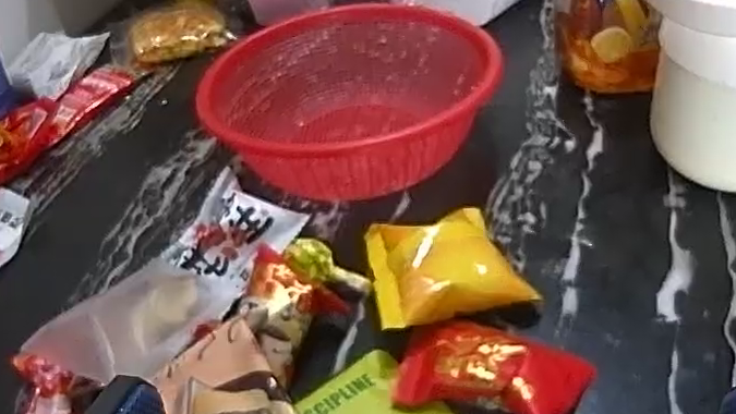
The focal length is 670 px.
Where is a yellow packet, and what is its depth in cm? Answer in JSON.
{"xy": [442, 270], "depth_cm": 29.5}
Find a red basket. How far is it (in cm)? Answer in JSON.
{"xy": [338, 104], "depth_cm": 46.2}
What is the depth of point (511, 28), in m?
0.546
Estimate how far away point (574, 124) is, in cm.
43.3
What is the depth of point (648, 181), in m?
0.385
